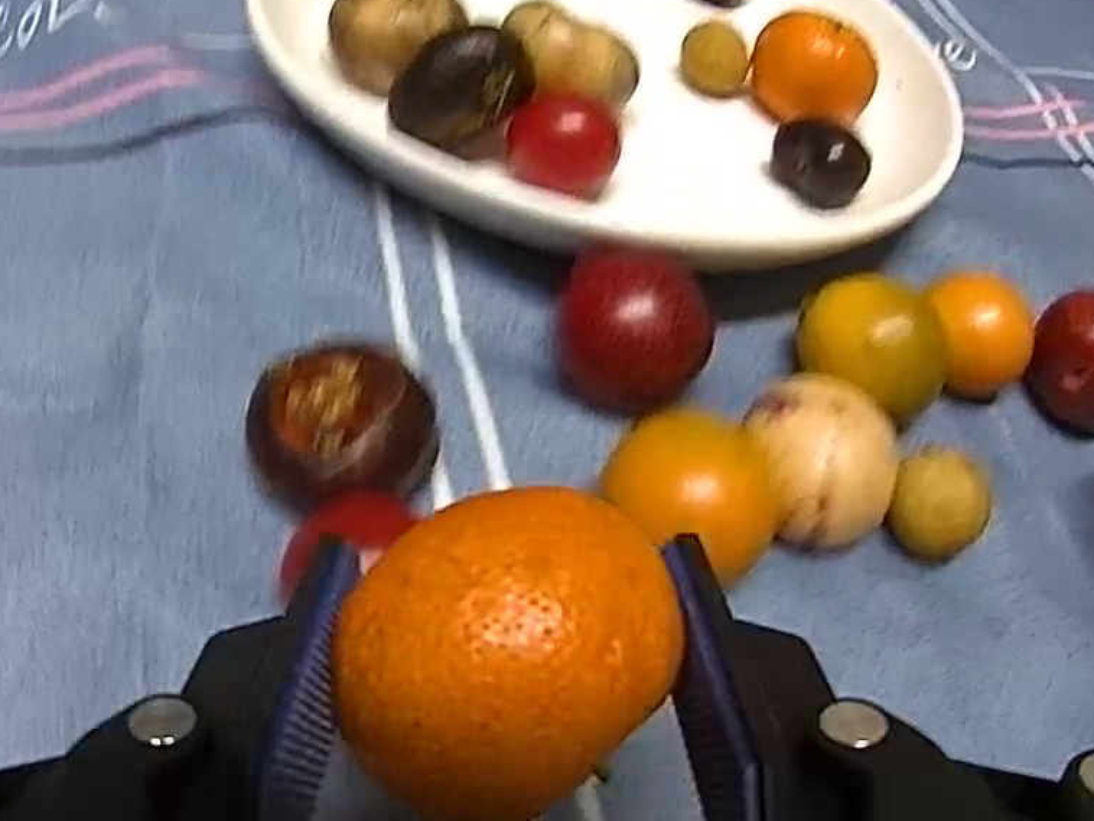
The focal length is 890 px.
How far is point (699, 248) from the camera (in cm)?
21.2
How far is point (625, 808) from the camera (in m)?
0.153
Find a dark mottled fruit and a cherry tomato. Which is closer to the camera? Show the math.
Dark mottled fruit: at (339, 419), depth: about 18.3 cm
Cherry tomato: at (563, 145), depth: about 24.0 cm
Compare the depths: 18.3 < 24.0
Closer: dark mottled fruit
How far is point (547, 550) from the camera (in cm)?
9.5
